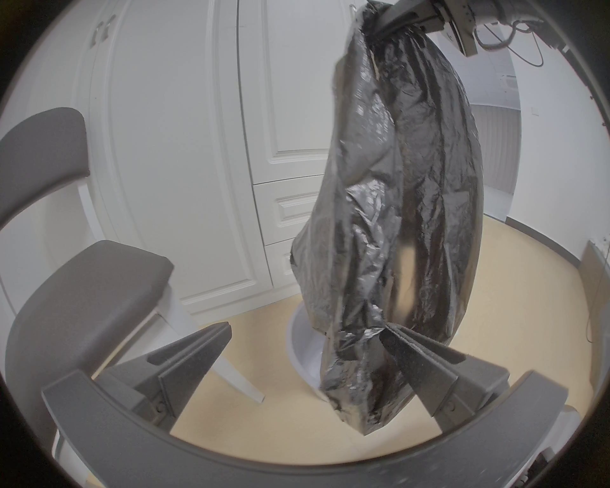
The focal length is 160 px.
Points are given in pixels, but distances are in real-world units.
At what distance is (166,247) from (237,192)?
0.811 feet

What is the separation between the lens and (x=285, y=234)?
508 mm

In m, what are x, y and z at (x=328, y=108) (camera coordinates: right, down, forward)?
(0.071, -0.388, 0.386)

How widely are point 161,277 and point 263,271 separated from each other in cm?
42.3

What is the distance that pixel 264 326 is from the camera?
537 millimetres

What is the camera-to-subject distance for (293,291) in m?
0.641

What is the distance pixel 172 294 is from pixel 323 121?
1.680 ft

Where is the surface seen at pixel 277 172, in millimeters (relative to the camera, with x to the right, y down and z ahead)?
(-70, -193, 415)

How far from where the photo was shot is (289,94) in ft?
1.085

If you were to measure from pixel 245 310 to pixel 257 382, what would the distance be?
0.886 ft

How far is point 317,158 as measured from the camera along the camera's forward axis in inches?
17.38

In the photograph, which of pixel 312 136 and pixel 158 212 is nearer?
pixel 158 212

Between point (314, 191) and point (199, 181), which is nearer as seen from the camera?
point (199, 181)

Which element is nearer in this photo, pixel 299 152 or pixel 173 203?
pixel 173 203

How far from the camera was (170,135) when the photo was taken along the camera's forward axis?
0.264 m

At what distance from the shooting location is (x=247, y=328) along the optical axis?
529mm

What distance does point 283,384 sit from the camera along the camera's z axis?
0.361 metres

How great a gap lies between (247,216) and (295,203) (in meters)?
0.142

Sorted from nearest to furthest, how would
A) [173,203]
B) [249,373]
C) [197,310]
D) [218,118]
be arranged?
1. [218,118]
2. [173,203]
3. [249,373]
4. [197,310]

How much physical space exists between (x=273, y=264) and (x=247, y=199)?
227mm

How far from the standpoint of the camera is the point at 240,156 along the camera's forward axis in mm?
359

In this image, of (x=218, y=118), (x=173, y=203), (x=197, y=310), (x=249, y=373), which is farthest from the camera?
(x=197, y=310)

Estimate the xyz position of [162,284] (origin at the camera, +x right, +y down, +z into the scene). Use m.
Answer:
(-0.122, 0.034, 0.113)
